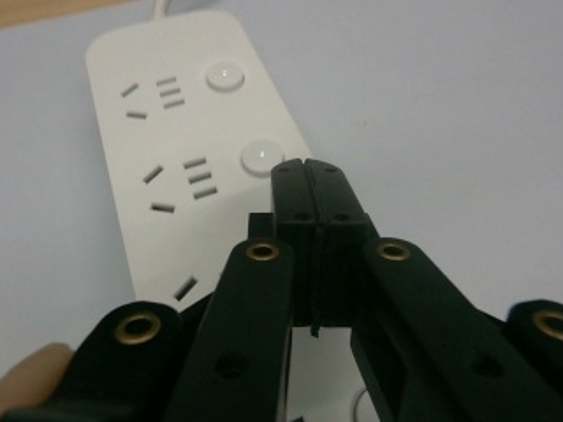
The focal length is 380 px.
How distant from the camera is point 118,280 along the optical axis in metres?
0.144

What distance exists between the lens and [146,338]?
2.31 inches

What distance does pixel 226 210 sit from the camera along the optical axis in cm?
12.6

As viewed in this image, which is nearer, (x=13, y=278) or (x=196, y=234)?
(x=196, y=234)

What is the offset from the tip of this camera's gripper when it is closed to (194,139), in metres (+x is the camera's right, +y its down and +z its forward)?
(-0.041, -0.028, 0.029)

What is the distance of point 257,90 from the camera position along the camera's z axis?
0.154m

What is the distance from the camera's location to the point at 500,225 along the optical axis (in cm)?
15.9

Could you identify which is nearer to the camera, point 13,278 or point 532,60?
point 13,278

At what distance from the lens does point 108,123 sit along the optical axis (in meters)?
0.144

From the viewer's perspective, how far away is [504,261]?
0.151m

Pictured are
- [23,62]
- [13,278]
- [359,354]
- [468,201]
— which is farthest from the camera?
[23,62]

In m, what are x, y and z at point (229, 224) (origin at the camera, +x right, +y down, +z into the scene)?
(-0.017, 0.004, 0.124)

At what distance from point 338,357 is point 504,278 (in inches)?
3.72

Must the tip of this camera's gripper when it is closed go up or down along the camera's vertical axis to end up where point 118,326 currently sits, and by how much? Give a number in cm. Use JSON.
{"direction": "down", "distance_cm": 1.6}

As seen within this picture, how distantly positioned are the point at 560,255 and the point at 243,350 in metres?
0.152

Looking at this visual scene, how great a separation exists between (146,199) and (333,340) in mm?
77

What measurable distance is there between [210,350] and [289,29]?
209mm

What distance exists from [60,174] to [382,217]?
0.141 m

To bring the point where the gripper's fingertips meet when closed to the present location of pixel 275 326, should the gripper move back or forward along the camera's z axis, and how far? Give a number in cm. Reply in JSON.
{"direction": "back", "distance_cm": 5.4}

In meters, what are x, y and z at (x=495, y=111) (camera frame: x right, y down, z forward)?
(0.106, -0.050, 0.191)

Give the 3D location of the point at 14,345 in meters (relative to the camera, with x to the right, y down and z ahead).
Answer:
(-0.093, 0.047, 0.131)

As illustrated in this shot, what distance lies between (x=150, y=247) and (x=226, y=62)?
0.086m

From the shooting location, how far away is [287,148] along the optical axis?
0.457 ft

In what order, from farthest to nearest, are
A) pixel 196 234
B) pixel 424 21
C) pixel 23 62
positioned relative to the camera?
1. pixel 424 21
2. pixel 23 62
3. pixel 196 234

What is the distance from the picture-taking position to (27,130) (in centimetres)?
18.0

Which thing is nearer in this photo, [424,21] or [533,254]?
[533,254]

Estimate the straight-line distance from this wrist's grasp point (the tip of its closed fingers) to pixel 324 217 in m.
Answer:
0.029
